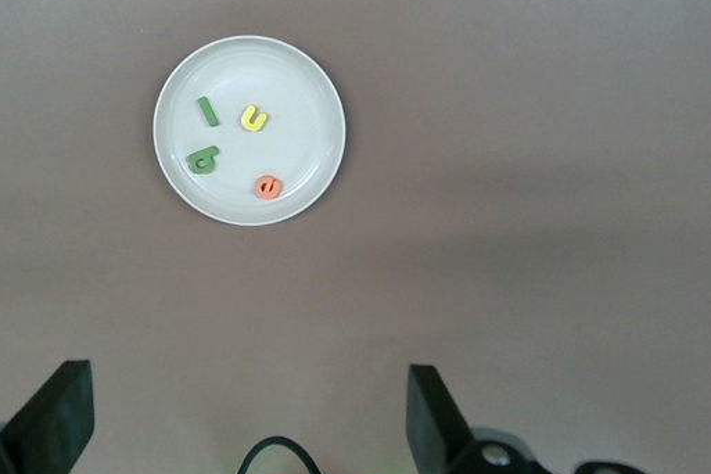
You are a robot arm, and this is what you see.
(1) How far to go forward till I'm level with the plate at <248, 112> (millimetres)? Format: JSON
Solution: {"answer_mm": 417}
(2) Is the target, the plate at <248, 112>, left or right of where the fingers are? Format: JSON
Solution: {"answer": "left"}
